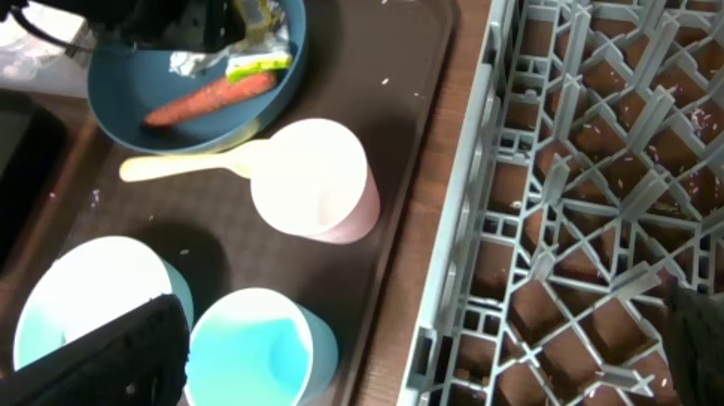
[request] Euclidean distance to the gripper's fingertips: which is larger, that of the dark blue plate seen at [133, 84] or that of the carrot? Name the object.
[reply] dark blue plate
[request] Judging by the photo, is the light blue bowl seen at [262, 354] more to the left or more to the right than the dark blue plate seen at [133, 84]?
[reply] right
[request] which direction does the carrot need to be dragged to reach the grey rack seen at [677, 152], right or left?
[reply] right
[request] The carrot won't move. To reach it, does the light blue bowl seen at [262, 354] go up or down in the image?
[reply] up
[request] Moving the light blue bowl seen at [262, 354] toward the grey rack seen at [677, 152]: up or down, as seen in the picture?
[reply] up
